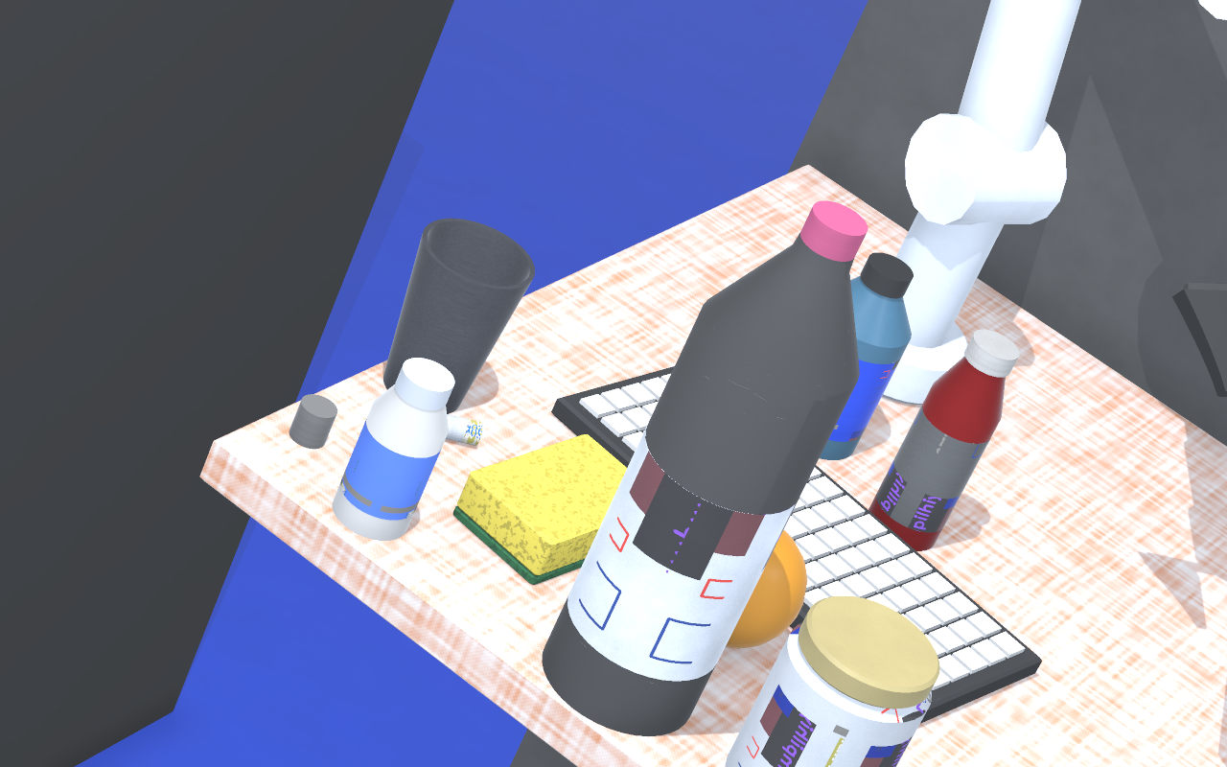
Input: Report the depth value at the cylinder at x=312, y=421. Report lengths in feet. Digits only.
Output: 6.3
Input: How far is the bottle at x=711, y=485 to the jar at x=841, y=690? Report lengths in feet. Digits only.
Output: 0.4
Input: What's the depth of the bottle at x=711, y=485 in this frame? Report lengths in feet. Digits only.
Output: 5.7
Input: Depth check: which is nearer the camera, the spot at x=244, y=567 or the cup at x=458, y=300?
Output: cup at x=458, y=300
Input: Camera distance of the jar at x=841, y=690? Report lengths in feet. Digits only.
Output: 5.7
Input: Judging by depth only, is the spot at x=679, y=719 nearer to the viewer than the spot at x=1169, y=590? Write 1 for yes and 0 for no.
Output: 1
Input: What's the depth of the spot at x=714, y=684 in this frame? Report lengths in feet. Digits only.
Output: 6.2
